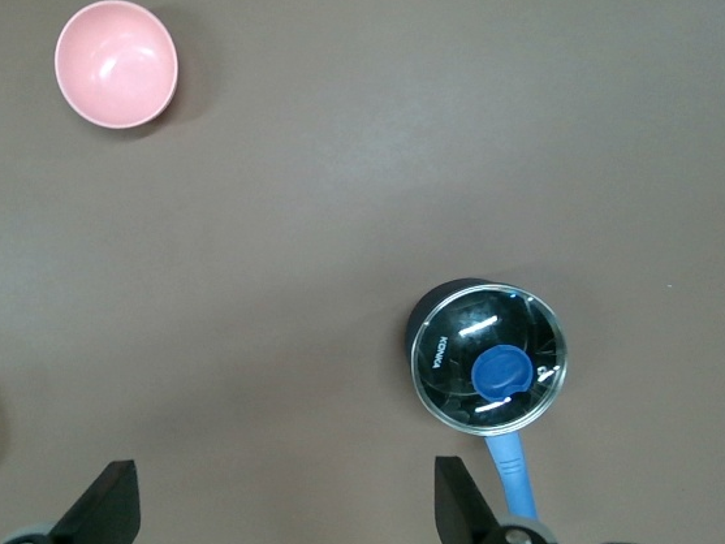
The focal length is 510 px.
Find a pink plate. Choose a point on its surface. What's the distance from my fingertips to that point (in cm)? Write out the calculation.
Where the fingertips would meet: pixel (287, 467), depth ≈ 16.4 cm
Pink plate: pixel (116, 64), depth ≈ 59.5 cm
Ahead = object depth − fingertip depth = 59.5 − 16.4 = 43.1 cm
Right of the fingertips ≈ -23.3 cm
Down from the fingertips ≈ -32.2 cm
Distance = √(ahead² + right² + down²) = √(43.1² + (-23.3)² + (-32.2)²) = 58.6 cm
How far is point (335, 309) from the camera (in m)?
0.637
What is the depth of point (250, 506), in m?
0.676
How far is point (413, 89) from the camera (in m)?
0.599
